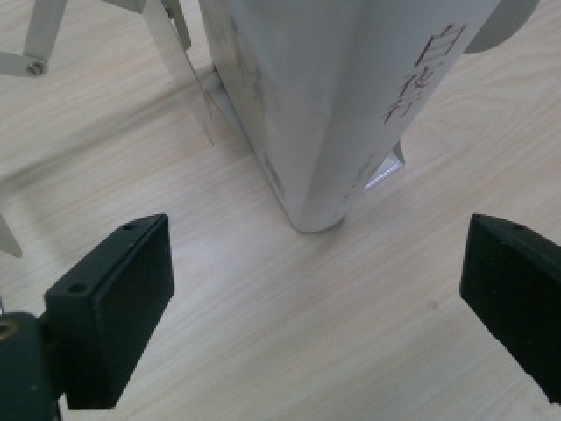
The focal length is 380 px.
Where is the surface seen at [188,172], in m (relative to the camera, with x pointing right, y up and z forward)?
(-0.062, 0.025, 0.256)

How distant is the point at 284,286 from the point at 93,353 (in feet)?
0.59

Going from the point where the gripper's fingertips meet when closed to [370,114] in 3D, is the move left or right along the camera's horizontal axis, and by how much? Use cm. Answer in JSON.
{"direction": "right", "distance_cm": 1.9}

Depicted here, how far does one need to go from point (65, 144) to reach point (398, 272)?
0.24 m

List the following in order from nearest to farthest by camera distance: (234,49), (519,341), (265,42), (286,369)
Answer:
1. (519,341)
2. (265,42)
3. (234,49)
4. (286,369)

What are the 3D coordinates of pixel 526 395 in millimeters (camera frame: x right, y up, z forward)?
(149, -112, 228)

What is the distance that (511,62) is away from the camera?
0.963 ft

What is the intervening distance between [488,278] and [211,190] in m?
0.19

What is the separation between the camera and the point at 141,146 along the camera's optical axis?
260mm

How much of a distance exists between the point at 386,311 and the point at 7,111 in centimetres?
28.9

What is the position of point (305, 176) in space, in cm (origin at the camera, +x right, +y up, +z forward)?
(1.1, 1.5, 16.9)

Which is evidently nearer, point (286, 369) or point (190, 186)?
point (286, 369)

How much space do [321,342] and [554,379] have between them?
0.17m

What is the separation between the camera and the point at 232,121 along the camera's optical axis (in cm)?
26.9

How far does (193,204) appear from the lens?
0.822 feet

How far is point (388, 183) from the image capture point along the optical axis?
0.856ft

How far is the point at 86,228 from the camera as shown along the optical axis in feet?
0.80

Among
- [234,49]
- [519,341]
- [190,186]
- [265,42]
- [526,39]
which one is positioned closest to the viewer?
[519,341]

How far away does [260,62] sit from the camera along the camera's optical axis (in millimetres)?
148

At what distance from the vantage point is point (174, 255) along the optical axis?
241mm

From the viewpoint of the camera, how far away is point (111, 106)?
26.7 cm

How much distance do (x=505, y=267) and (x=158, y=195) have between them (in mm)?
214

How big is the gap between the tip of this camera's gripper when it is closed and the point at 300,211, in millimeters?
99

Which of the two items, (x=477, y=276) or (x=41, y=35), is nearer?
(x=477, y=276)

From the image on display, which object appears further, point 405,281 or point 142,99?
point 142,99

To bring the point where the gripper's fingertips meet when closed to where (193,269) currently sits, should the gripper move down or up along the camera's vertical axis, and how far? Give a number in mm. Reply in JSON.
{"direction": "down", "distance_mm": 29}

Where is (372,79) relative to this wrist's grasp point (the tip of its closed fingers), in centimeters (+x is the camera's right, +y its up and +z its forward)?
(1.5, 4.2, -1.3)
